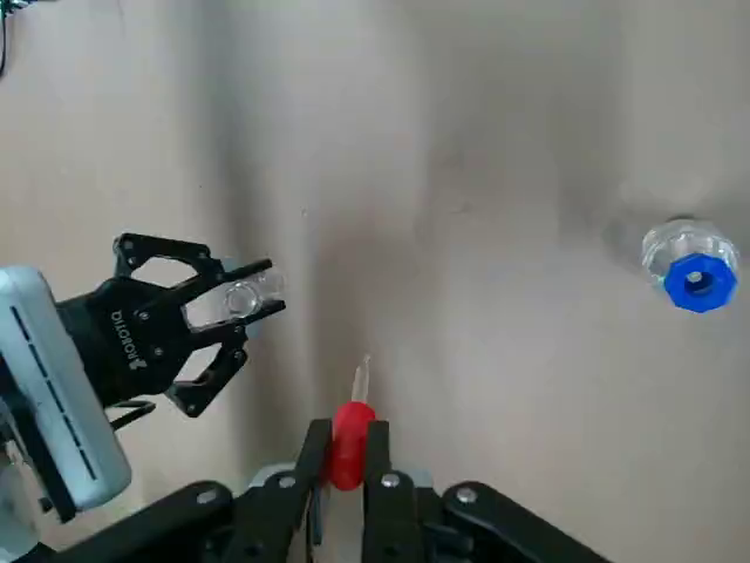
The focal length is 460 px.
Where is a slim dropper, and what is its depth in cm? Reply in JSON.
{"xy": [348, 452], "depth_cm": 14.1}
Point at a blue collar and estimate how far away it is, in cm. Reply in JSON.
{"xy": [703, 282], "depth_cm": 28.2}
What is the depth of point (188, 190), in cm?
61.7
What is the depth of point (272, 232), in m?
0.561
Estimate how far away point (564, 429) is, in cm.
44.3
